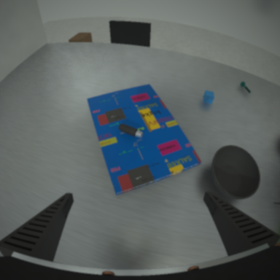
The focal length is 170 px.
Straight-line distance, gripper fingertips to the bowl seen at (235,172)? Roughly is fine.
My estimate: 26 cm.
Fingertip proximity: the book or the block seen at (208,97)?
It's the book that's closer.
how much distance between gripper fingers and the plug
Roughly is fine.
approx 21 cm
